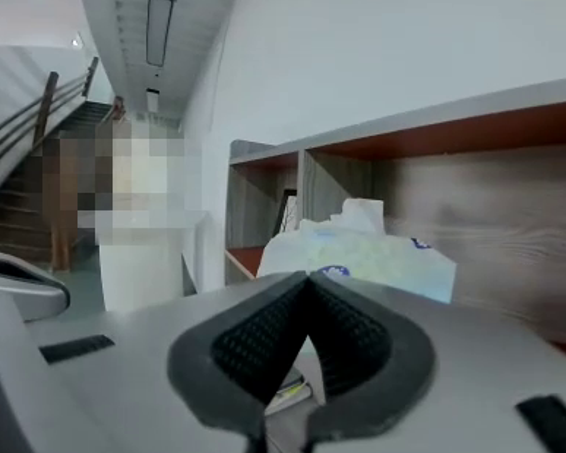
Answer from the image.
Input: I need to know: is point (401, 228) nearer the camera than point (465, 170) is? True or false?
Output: false
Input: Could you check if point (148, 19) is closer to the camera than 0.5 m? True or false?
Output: false
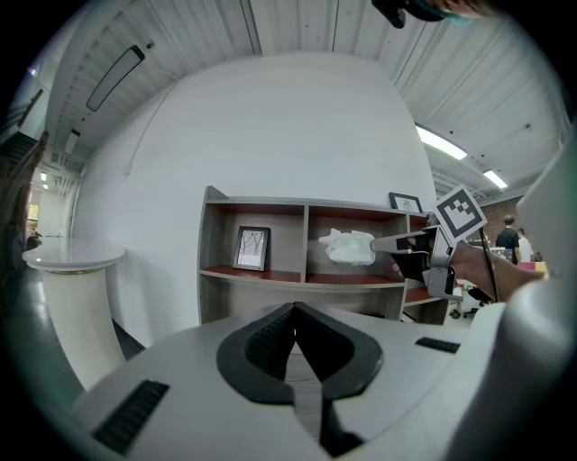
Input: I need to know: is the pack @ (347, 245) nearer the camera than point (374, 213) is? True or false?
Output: true
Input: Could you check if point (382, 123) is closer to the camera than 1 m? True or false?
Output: true
